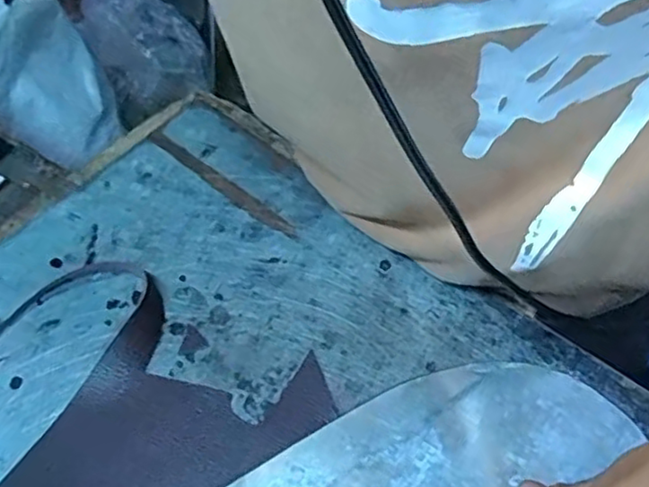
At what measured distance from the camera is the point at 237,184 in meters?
0.478

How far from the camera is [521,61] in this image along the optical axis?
22.6cm

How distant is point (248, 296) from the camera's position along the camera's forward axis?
1.392 ft

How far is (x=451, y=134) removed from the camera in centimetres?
27.5

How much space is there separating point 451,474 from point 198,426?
0.144m

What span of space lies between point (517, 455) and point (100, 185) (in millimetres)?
327

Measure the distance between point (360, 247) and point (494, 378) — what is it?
0.124 meters

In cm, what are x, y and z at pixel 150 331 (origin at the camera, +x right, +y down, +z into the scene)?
(-10.5, 5.5, 41.1)

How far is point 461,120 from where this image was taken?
0.265 m

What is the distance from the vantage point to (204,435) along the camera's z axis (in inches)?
14.57

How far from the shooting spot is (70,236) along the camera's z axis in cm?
45.1

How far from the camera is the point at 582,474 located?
13.79 inches

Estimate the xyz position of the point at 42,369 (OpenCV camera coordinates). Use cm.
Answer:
(-16.4, 7.5, 39.8)

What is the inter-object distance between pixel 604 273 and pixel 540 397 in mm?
83

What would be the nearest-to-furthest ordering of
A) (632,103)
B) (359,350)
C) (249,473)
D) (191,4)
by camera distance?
(632,103) → (249,473) → (359,350) → (191,4)

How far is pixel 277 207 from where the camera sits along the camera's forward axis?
466 mm

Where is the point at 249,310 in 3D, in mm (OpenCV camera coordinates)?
(-46, 43, 418)

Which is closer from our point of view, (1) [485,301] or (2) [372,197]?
(2) [372,197]

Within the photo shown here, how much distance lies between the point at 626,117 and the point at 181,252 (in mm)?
289

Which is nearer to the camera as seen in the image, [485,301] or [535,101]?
[535,101]

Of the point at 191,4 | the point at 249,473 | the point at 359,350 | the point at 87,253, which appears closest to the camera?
the point at 249,473

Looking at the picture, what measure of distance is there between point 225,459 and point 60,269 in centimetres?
17.1

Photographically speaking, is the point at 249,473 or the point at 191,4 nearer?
the point at 249,473
